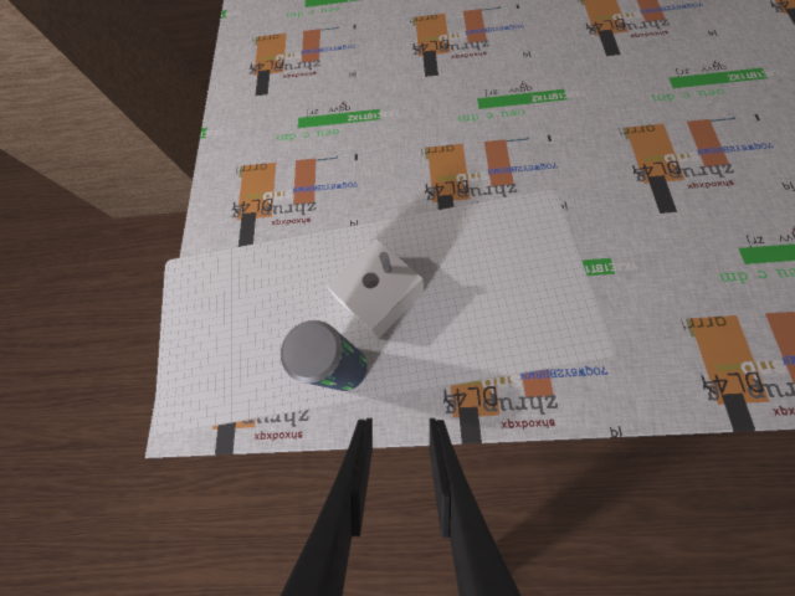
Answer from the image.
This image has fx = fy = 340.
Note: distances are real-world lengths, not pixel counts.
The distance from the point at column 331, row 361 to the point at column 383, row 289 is 13 centimetres.
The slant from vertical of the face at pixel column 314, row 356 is 90°.
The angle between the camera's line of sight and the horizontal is 71°.
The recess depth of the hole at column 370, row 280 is 3 centimetres.
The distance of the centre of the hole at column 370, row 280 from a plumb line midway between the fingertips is 16 centimetres.
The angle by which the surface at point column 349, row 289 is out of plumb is 90°.
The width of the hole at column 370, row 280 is 2 centimetres.
